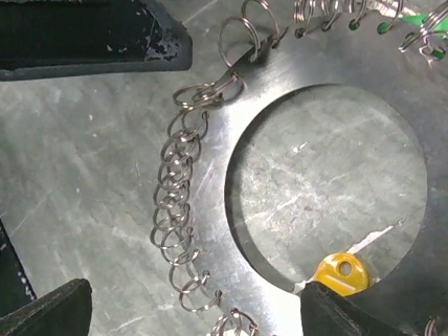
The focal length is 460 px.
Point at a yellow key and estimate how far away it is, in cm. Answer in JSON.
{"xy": [342, 273], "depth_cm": 18.7}
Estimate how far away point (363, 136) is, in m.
0.180
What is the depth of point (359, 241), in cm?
18.4
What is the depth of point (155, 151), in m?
0.241
